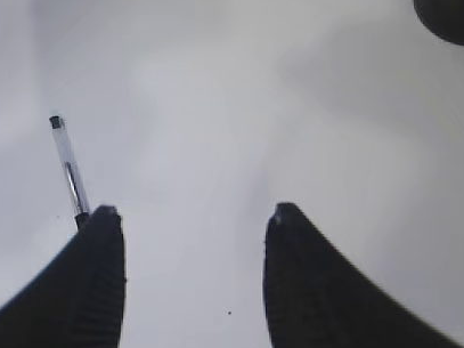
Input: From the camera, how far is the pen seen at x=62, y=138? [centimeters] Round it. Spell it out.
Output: forty-five centimetres
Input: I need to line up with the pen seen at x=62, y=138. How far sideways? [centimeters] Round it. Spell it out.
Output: left: ten centimetres
